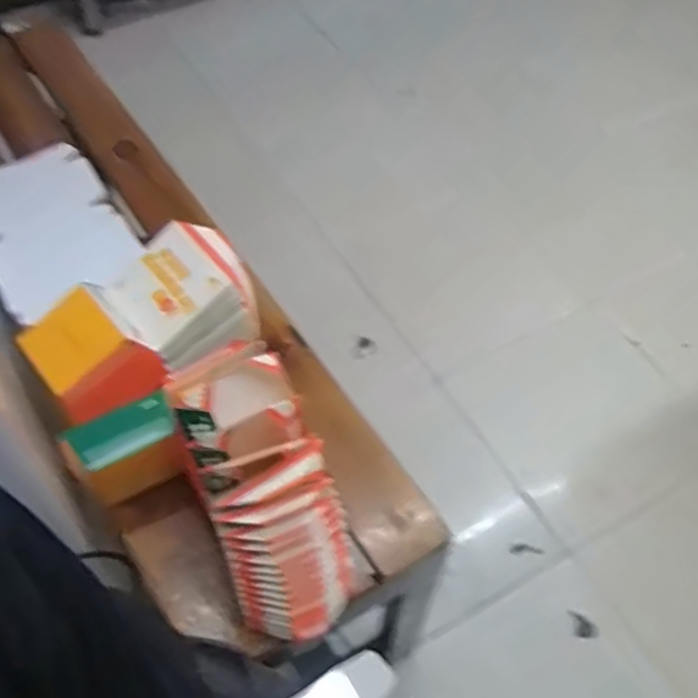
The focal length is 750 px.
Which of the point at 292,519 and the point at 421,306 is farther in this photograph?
the point at 421,306

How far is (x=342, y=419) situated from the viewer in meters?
0.834

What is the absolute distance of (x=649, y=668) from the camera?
1.153m

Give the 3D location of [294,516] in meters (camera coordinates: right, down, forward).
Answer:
(-0.046, 0.143, 0.638)

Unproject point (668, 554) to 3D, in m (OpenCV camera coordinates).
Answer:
(0.523, 0.337, 1.236)

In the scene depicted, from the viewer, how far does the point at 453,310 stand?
1489 millimetres

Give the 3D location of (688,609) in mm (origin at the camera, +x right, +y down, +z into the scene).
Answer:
(538, 412, 1193)

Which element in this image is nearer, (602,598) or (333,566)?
(333,566)

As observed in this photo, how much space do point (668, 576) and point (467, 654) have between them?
0.353 meters

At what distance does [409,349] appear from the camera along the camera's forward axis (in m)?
1.467

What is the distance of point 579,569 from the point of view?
1235 mm

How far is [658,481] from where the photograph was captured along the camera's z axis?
51.12 inches

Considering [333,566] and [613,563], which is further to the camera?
[613,563]

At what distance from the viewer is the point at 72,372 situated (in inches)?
31.37

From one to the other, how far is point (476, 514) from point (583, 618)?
230mm

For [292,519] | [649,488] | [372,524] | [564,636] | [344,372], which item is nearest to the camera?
[292,519]

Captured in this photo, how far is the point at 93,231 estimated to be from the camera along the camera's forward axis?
1.018 m

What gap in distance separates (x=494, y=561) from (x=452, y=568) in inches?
2.95

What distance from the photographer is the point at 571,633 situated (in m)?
1.177

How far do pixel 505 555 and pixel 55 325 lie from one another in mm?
821

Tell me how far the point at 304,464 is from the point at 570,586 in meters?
0.752

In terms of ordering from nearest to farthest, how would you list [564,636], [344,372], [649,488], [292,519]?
[292,519]
[564,636]
[649,488]
[344,372]

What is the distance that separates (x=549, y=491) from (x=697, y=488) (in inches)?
9.83
